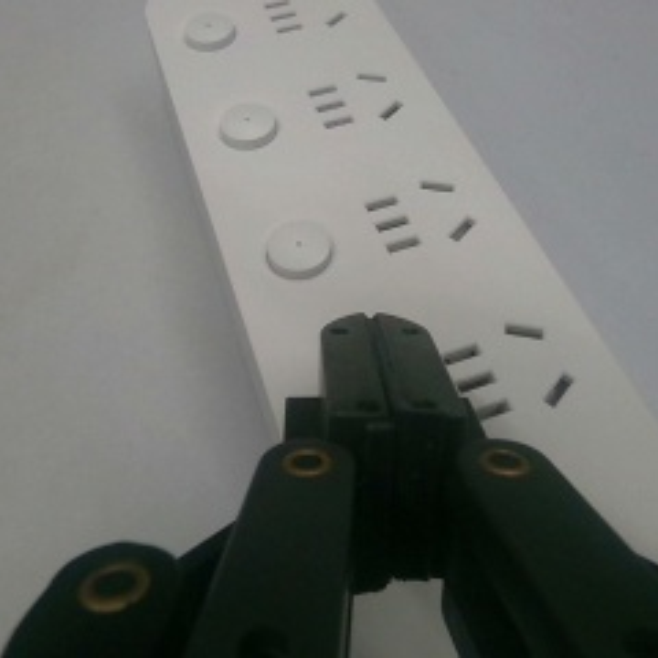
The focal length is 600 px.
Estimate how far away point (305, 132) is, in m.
0.150
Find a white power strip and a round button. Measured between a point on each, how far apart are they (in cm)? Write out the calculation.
White power strip: at (366, 223), depth ≈ 13.4 cm
Round button: at (297, 242), depth ≈ 13.1 cm
Offset across the image ≈ 1.6 cm
Depth offset = 13.4 - 13.1 = 0.3 cm
Distance = √(offset across the image² + depth offset²) = √(1.6² + 0.3²) = 1.6 cm
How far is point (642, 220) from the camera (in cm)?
17.5
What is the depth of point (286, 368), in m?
0.097
